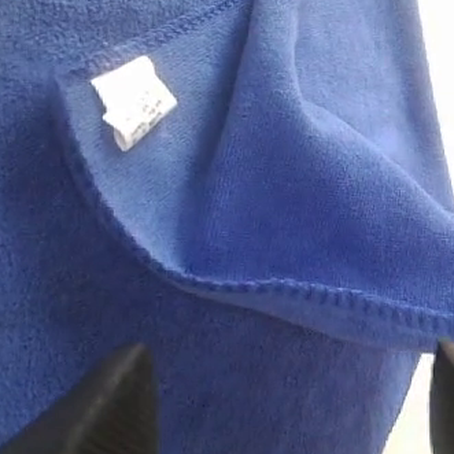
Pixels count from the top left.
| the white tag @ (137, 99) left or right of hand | left |
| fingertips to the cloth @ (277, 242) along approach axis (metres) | 0.09 |
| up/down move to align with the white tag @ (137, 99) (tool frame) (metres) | 0.04 up |
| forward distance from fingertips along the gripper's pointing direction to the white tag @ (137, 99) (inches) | 3 |
